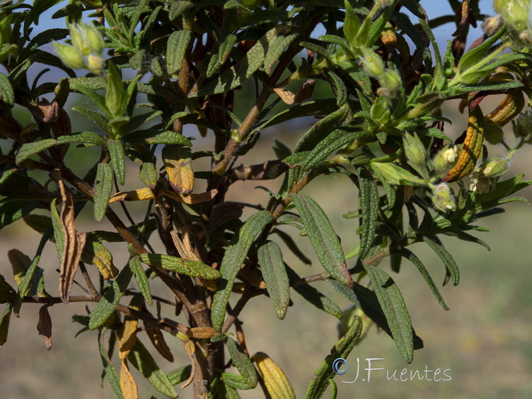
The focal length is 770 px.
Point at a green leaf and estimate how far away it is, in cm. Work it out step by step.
Location: (235, 263)
Endpoints: (212, 324), (257, 212)
Apparent size = √((257 − 212)² + (324 − 212)²) = 121 px
True size ≈ 4.2 cm
Depth = focal length × true size ÷ apparent size = 770 × 4.2 ÷ 121 = 26.7 cm
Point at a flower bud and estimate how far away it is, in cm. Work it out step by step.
Location: (414, 151)
Endpoints: (409, 134), (419, 167)
Apparent size = √((419 − 409)² + (167 − 134)²) = 34 px
True size ≈ 1.1 cm
Depth = focal length × true size ÷ apparent size = 770 × 1.1 ÷ 34 = 24.9 cm
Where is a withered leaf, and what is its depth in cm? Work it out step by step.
Location: (69, 242)
Endpoints: (60, 178), (68, 302)
Apparent size = √((68 − 60)² + (302 − 178)²) = 124 px
True size ≈ 3.9 cm
Depth = focal length × true size ÷ apparent size = 770 × 3.9 ÷ 124 = 24.2 cm
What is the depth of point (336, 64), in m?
0.257
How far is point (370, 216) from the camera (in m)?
0.261
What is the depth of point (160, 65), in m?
0.259
